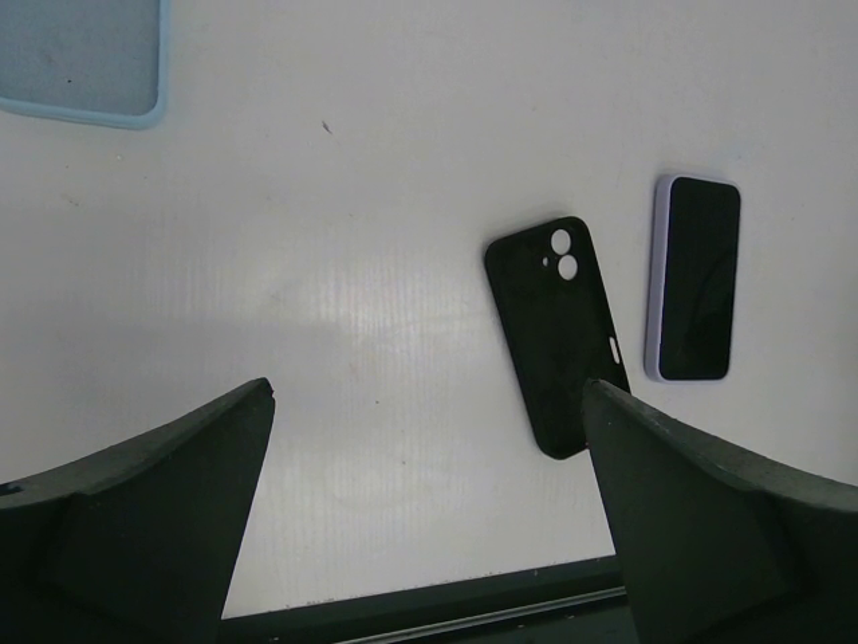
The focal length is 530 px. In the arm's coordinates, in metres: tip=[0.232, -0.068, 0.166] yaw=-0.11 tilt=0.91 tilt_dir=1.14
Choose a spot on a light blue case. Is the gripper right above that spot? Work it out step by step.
Light blue case: at (82, 61)
Spot straight below the gripper: (324, 349)
Offset right in the picture ≈ -0.113 m
Offset up in the picture ≈ 0.138 m
Picture right, in the arm's axes = (cos(yaw), sin(yaw)) = (cos(-0.11), sin(-0.11)) = (0.994, -0.110)
Picture up, in the arm's axes = (-sin(yaw), cos(yaw)) = (0.110, 0.994)
Move = offset right · picture right + offset up · picture up = -0.113 · (0.994, -0.110) + 0.138 · (0.110, 0.994) = (-0.097, 0.150) m
Goal = tip + move = (0.232, -0.068) + (-0.097, 0.150) = (0.135, 0.082) m
Length of the move = √((-0.097)² + 0.150²) = 0.179 m
Lined up (within 0.02 m)? 0.179 ≥ 0.02, so no
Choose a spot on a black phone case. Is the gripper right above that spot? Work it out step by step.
Black phone case: at (558, 325)
Spot straight below the gripper: (324, 349)
Offset right in the picture ≈ 0.150 m
Offset up in the picture ≈ 0.012 m
Picture right, in the arm's axes = (cos(yaw), sin(yaw)) = (cos(-0.11), sin(-0.11)) = (0.994, -0.110)
Picture up, in the arm's axes = (-sin(yaw), cos(yaw)) = (0.110, 0.994)
Move = offset right · picture right + offset up · picture up = 0.150 · (0.994, -0.110) + 0.012 · (0.110, 0.994) = (0.150, -0.005) m
Goal = tip + move = (0.232, -0.068) + (0.150, -0.005) = (0.382, -0.073) m
Length of the move = √(0.150² + (-0.005)²) = 0.150 m
Lined up (within 0.02 m)? 0.150 ≥ 0.02, so no
